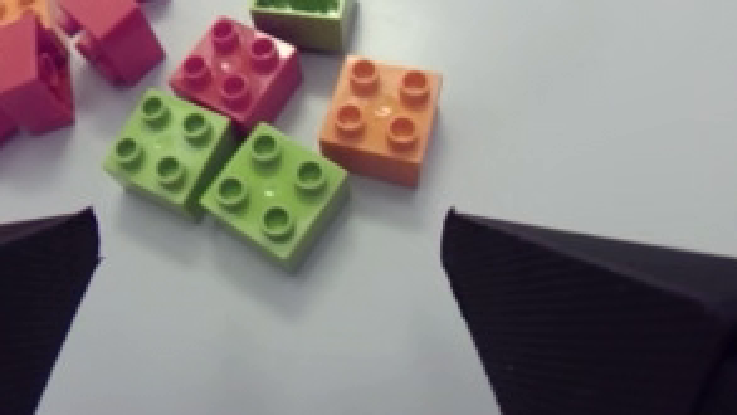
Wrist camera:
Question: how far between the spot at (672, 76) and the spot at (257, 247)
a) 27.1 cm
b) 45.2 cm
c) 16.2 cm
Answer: c

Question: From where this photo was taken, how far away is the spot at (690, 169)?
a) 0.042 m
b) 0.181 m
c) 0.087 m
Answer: b

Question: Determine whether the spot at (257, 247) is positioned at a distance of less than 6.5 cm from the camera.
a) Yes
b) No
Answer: b

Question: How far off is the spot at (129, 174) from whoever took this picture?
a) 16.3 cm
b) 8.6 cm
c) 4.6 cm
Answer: a

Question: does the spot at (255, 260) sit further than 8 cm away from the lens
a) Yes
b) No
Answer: a

